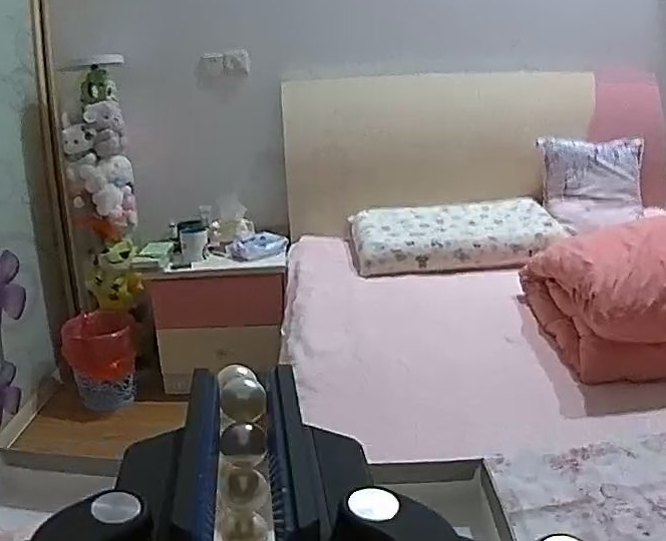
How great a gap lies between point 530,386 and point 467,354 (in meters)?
0.185

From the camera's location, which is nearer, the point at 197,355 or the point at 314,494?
the point at 314,494

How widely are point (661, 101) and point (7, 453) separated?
240.2 centimetres

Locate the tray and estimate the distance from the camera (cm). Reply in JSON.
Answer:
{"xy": [478, 481], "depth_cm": 35.6}

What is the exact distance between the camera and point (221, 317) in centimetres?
196.3

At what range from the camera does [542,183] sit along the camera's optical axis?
2138 millimetres

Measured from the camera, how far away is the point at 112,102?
6.435 ft

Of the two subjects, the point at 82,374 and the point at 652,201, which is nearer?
the point at 82,374

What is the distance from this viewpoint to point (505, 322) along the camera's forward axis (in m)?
1.432

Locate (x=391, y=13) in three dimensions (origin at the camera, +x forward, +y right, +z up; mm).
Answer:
(2057, 227, 901)

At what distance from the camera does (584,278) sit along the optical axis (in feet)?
3.720

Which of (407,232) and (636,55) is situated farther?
(636,55)

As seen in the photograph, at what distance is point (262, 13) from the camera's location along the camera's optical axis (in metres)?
2.045

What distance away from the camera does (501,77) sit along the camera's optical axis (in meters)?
2.069

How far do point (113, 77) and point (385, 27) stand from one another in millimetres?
1003

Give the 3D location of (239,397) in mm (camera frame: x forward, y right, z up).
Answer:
(119, -18, -25)

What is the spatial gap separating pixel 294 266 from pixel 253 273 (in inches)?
5.11

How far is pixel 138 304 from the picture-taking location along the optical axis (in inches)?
81.56
